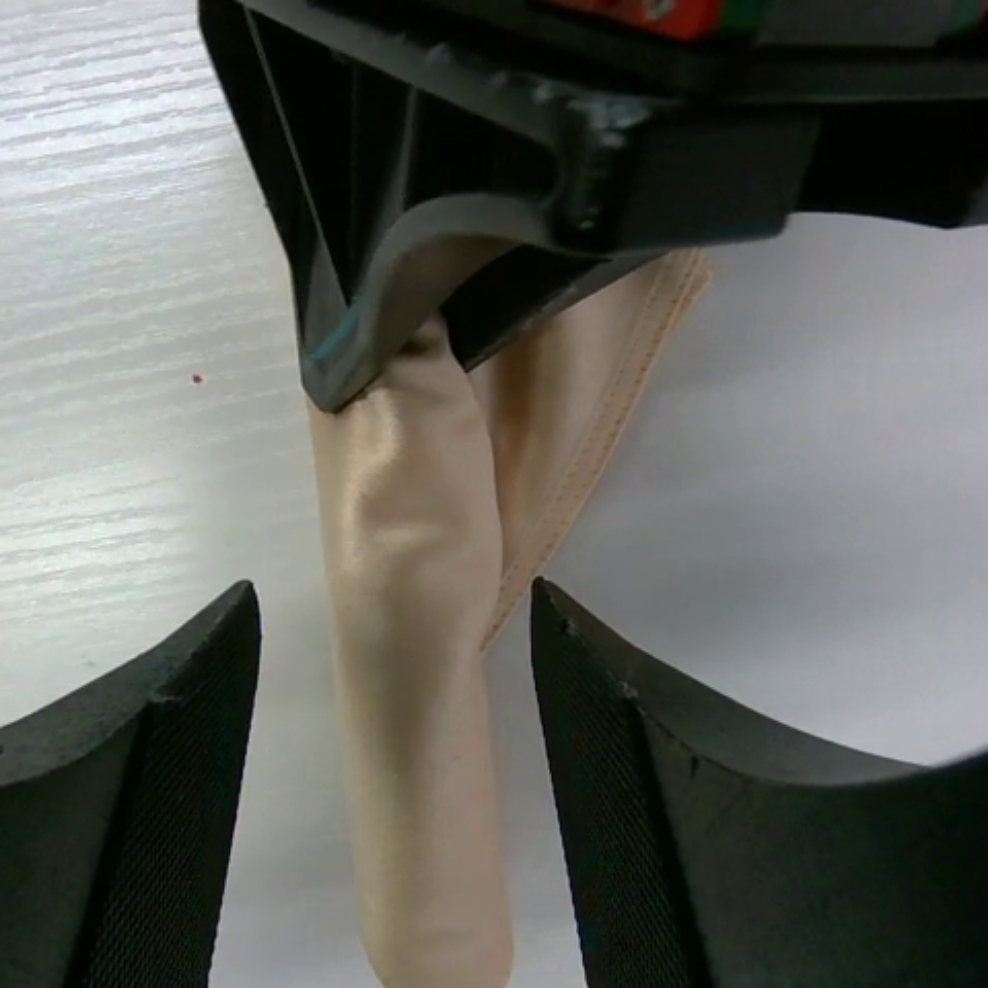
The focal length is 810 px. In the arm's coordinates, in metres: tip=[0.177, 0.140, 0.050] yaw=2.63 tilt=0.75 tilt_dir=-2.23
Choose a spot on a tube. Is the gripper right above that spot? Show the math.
Tube: pixel (406, 620)
Going straight down, the gripper lands at: (384, 593)
Gap right in the picture ~ 0.004 m
Gap up in the picture ~ -0.006 m
Picture right, in the arm's axes = (cos(yaw), sin(yaw)) = (cos(2.63), sin(2.63)) = (-0.872, 0.490)
Picture up, in the arm's axes = (-sin(yaw), cos(yaw)) = (-0.490, -0.872)
Move = gap right * picture right + gap up * picture up = 0.004 * (-0.872, 0.490) + (-0.006) * (-0.490, -0.872) = (-0.001, 0.007) m
Goal = tip + move = (0.177, 0.140) + (-0.001, 0.007) = (0.176, 0.147) m
Distance to move = sqrt((-0.001)**2 + 0.007**2) = 0.007 m
Lined up (within 0.02 m)? 0.007 < 0.02, so yes
